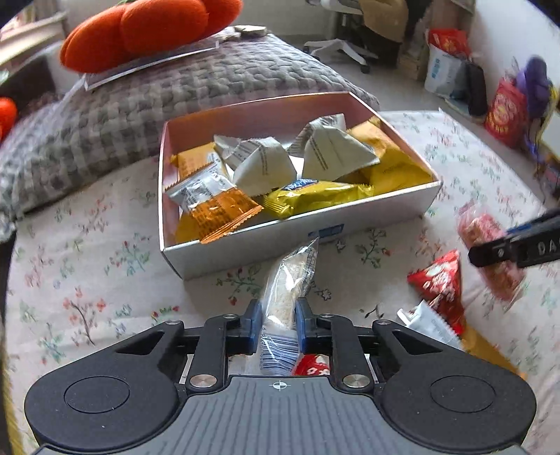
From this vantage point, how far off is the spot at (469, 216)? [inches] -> 7 inches
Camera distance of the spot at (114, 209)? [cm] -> 25 centimeters
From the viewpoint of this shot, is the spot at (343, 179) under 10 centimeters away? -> no
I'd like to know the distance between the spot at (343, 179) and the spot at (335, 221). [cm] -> 6 centimeters
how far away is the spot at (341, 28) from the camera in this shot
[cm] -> 138 centimeters
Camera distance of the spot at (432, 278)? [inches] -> 7 inches
